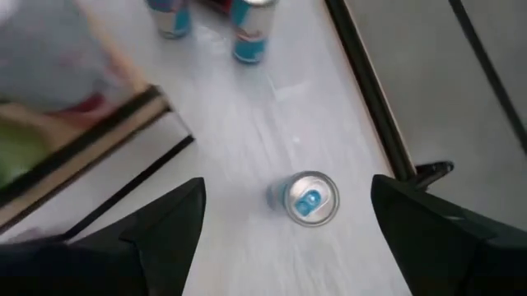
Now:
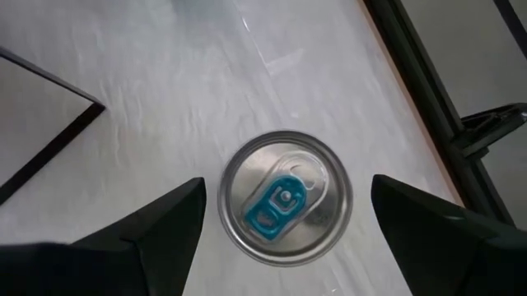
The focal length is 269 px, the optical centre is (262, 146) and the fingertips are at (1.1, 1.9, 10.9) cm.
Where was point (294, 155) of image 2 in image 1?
[316, 182]
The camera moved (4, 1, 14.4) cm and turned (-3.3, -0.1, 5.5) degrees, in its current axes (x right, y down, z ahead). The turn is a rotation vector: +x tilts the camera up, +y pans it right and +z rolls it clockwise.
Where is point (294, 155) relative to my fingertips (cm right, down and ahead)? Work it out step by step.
Match in image 1: (316, 182)
Lens distortion: small
Without the rotation = (316, 182) rotated by (3.3, 0.1, -5.5) degrees = (319, 161)
Parallax in x = 319 - 294 = 25 px
Pixels from centre = 319 - 262 = 57 px
Depth = (focal length * move right - pixels from centre * move ahead) / parallax = (269 * 4 - 57 * 14.4) / 25 = (1076 - 820.8) / 25 = 255.2 / 25 = 10.2 cm
Right of the camera = (x - centre x) * depth / focal length = (294 - 262) * 10.2 / 269 = 1.2 cm
Down from the camera = (y - centre y) * depth / focal length = (155 - 146) * 10.2 / 269 = 0.3 cm
From the fingertips = (right, down, depth) - fingertips = (1.2, 0.3, 10.2) - (1.1, 1.9, 10.9) = (0.1, -1.6, -0.7) cm
Would closing now pinch that exact spot? maybe
